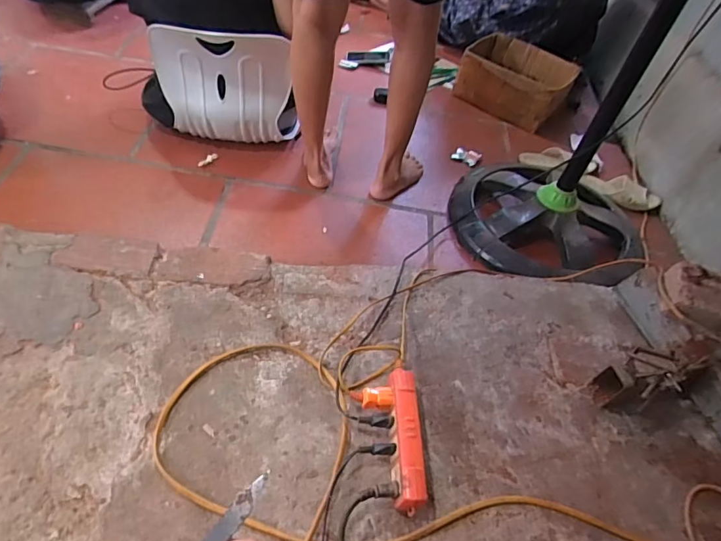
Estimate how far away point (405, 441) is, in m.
0.700
